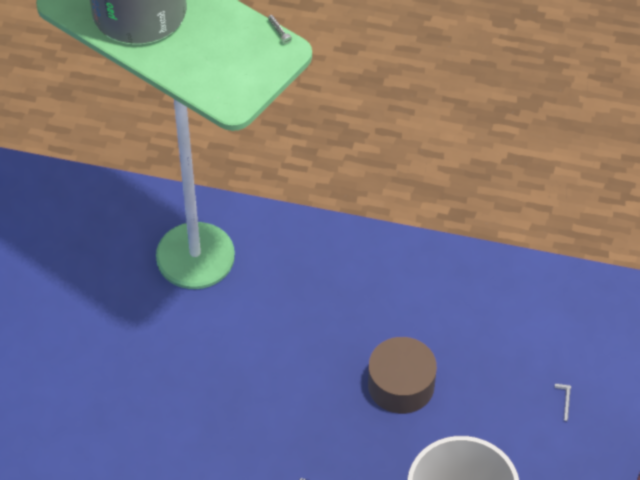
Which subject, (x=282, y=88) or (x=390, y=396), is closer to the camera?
(x=282, y=88)

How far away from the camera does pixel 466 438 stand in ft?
4.164

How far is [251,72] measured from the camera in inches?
47.43

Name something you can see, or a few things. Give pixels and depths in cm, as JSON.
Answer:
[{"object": "cap", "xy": [402, 375], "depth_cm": 136.5}]

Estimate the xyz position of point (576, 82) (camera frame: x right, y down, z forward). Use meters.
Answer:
(0.354, -0.217, 2.448)

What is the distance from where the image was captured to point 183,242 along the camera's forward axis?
57.56 inches

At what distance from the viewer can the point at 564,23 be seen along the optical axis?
2.510 metres

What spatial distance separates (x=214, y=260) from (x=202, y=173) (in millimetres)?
914

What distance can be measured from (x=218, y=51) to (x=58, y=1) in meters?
0.122

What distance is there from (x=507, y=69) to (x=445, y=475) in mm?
1245

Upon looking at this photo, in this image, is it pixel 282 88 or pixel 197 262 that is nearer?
pixel 282 88

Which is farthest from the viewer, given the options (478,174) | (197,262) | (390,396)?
(478,174)

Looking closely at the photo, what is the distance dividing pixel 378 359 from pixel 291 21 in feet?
3.971

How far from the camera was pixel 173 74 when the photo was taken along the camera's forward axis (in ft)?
3.949

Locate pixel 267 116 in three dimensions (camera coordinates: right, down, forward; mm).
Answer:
(-71, -168, 2413)

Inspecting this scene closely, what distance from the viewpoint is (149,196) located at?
1.499 meters

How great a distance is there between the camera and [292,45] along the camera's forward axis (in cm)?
121.8

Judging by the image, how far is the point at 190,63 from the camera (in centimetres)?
120.9
